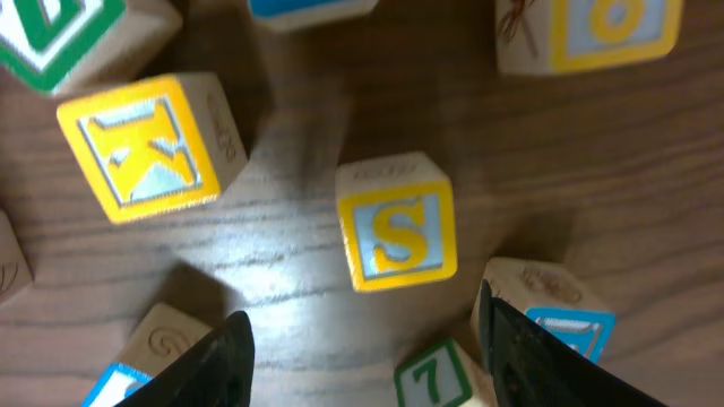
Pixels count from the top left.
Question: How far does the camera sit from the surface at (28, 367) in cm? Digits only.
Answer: 14.3

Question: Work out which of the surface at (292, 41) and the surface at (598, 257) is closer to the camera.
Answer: surface at (292, 41)

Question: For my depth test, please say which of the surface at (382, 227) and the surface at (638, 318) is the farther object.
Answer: surface at (638, 318)

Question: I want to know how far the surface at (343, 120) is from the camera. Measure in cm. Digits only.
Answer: 11.9

